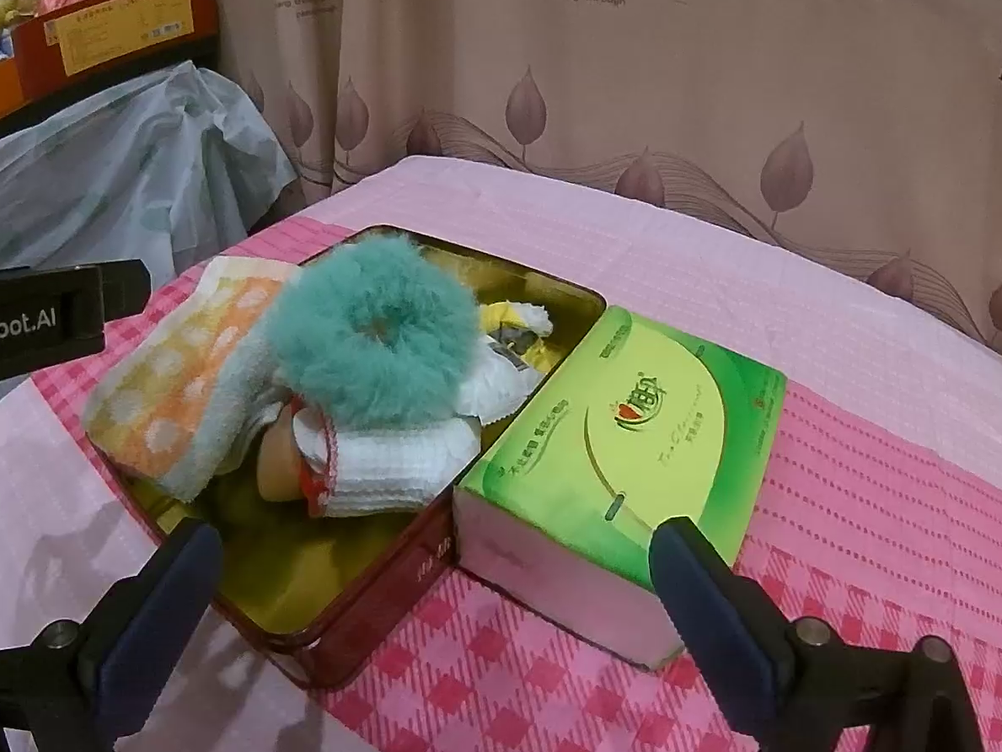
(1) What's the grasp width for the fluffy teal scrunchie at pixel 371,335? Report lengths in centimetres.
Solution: 7.9cm
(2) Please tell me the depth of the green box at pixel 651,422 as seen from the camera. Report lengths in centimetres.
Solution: 17.9cm
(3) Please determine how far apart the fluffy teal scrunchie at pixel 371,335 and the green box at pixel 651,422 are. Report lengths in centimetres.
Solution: 11.0cm
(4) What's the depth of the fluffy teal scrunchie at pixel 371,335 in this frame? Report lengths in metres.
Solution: 0.195m
